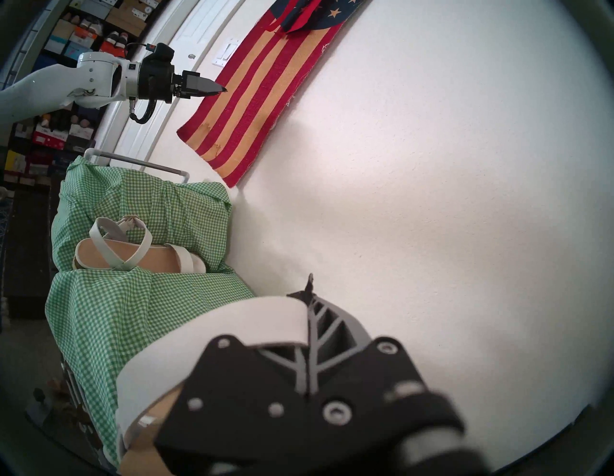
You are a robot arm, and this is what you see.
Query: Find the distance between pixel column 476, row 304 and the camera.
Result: 32.8cm
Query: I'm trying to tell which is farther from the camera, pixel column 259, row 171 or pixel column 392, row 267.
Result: pixel column 259, row 171
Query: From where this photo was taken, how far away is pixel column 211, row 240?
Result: 53.6cm
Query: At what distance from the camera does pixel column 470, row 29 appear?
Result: 35.2cm
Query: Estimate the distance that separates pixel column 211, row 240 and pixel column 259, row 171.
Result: 20.8cm
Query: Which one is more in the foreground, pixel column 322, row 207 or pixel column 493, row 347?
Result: pixel column 493, row 347
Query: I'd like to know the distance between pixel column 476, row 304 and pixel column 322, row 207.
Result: 32.3cm
